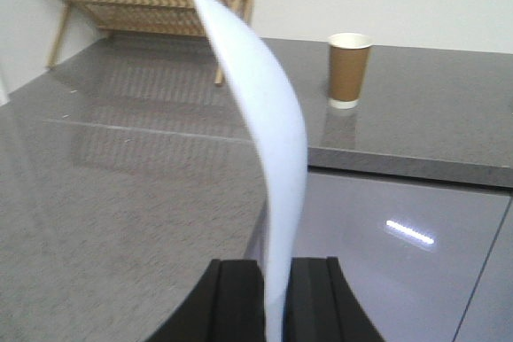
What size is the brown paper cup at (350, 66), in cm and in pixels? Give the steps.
True size ≈ 15.0 cm
Endpoints: (350, 33), (350, 107)
Size in the image = 107 - 33 = 74 px
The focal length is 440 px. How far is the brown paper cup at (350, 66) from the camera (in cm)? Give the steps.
Depth = focal length × true size / size in the image = 440 × 15.0 / 74 = 89.2 cm
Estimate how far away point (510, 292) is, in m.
0.888
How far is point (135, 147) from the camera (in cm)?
79.2
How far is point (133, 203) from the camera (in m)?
0.653
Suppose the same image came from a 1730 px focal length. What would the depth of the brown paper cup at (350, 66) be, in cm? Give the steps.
Depth = focal length × true size / size in the image = 1730 × 15.0 / 74 = 350.7 cm
